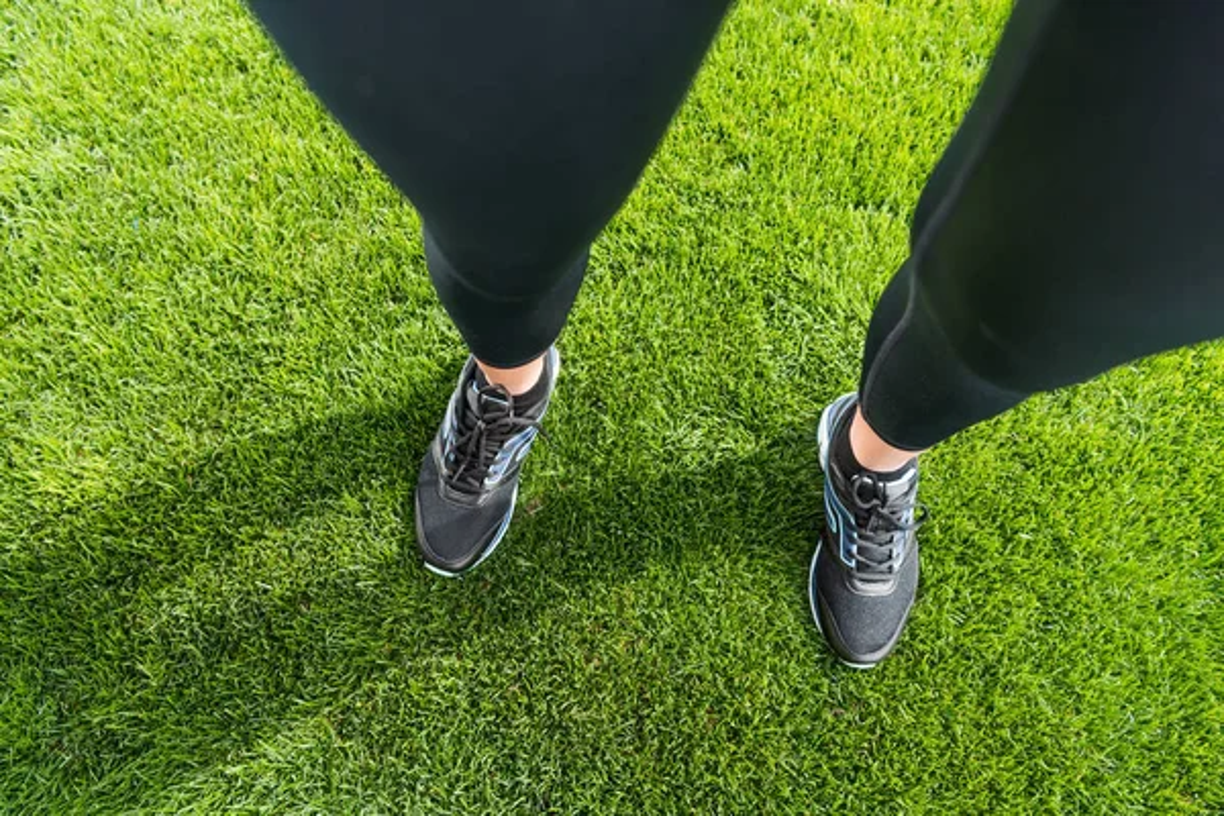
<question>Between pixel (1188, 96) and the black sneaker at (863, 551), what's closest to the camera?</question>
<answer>pixel (1188, 96)</answer>
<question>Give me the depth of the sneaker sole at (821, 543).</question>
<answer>approx. 39.3 inches</answer>
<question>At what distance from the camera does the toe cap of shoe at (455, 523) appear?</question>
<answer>approx. 37.6 inches</answer>
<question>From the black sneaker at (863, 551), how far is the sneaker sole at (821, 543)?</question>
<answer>approx. 2.1 inches</answer>
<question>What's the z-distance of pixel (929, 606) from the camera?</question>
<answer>approx. 38.8 inches</answer>
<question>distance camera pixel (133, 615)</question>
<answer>approx. 37.0 inches</answer>
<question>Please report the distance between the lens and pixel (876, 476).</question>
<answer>approx. 36.6 inches</answer>
